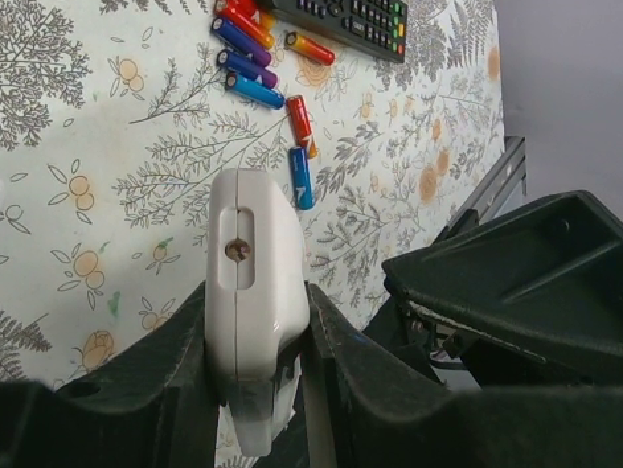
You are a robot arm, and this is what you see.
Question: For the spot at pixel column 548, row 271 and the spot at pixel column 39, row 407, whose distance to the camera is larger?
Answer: spot at pixel column 548, row 271

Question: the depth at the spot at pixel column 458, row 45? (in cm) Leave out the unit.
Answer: 54.8

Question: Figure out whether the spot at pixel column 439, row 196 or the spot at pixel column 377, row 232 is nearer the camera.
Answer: spot at pixel column 377, row 232

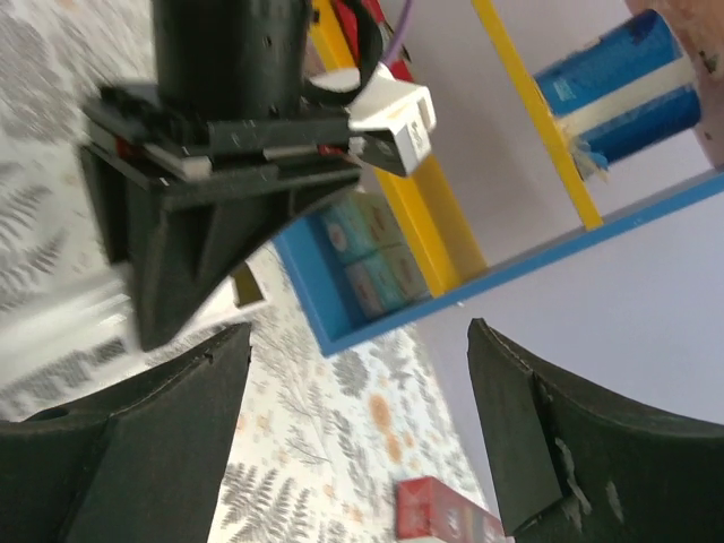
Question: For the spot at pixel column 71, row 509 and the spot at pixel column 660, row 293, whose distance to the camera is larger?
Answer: spot at pixel column 660, row 293

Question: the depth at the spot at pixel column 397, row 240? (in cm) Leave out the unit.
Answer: 54.8

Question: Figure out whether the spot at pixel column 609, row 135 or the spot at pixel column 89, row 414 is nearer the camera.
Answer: spot at pixel column 89, row 414

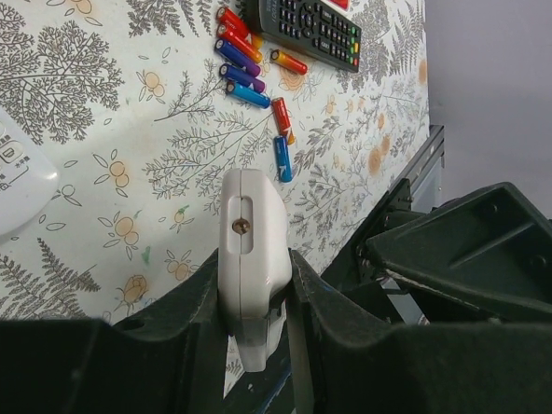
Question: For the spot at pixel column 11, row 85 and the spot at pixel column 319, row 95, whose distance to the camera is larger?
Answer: spot at pixel column 319, row 95

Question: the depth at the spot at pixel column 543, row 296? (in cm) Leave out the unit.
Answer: 16.0

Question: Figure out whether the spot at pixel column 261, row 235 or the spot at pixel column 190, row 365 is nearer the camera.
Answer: spot at pixel column 190, row 365

